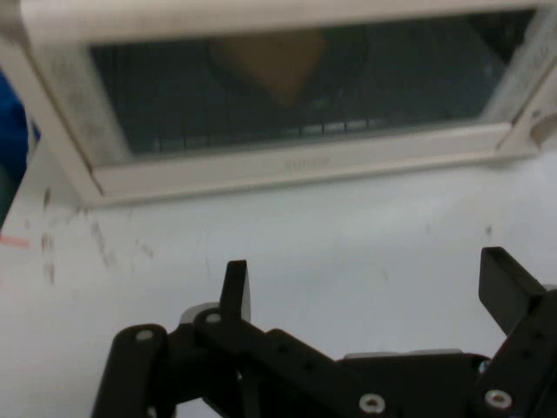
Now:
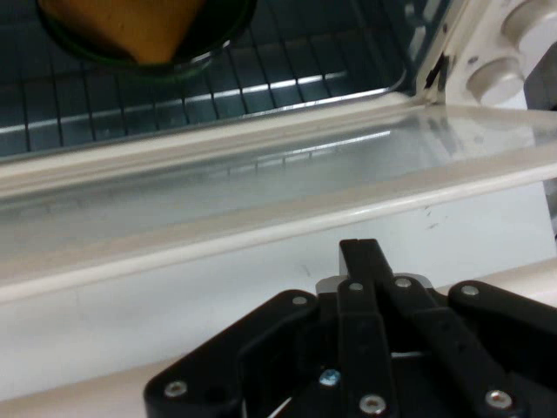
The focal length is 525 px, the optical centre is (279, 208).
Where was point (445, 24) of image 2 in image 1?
[515, 86]
